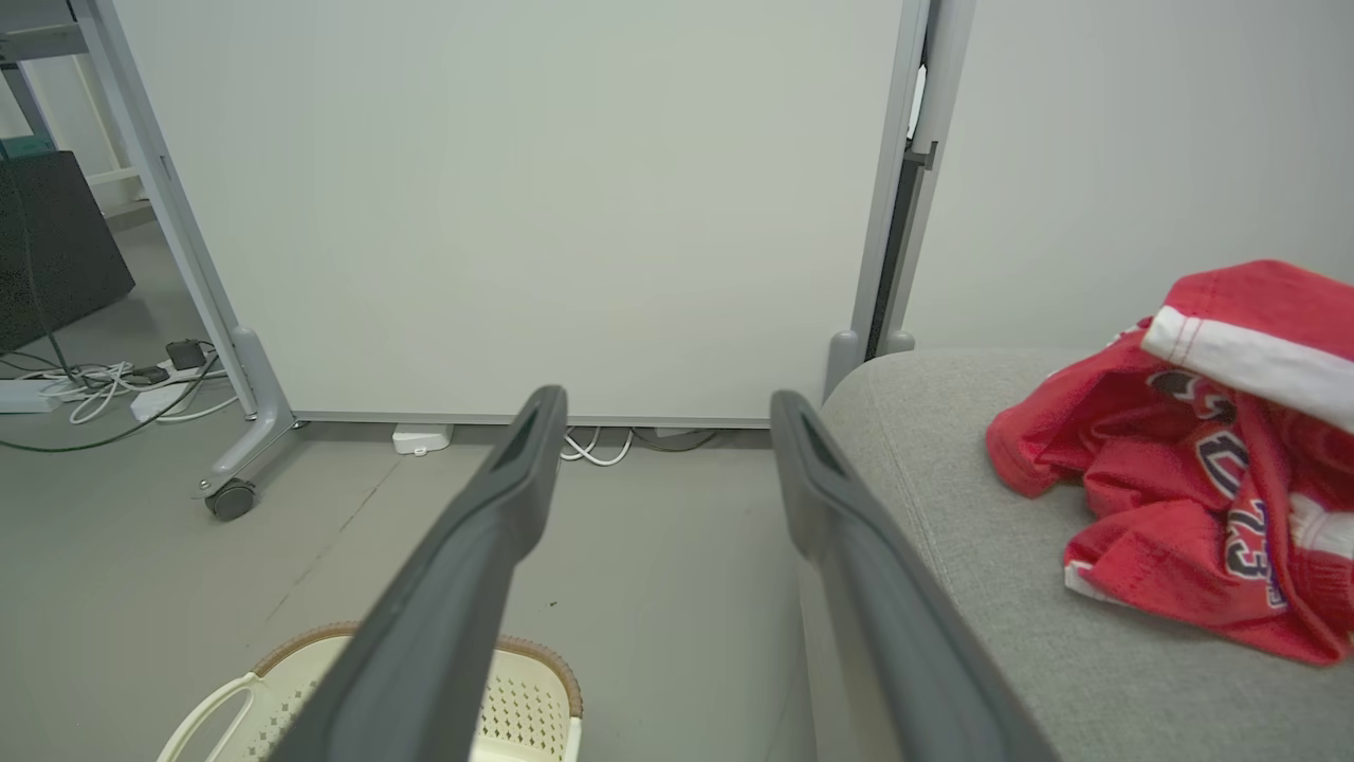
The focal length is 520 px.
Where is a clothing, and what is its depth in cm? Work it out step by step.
Position in the image: (1196, 421)
Opposite edges: (1170, 292), (1170, 616)
Apparent size = 616 - 292 = 324 px
True size ≈ 14.6 cm
Depth = focal length × true size / apparent size = 520 × 14.6 / 324 = 23.4 cm
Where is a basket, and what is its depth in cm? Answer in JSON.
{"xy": [529, 731], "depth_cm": 47.0}
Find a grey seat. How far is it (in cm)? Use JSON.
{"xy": [1139, 689], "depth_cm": 20.0}
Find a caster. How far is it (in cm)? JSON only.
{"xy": [233, 501], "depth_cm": 76.0}
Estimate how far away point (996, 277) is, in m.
0.699
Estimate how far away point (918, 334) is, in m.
0.752
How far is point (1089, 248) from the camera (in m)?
0.666
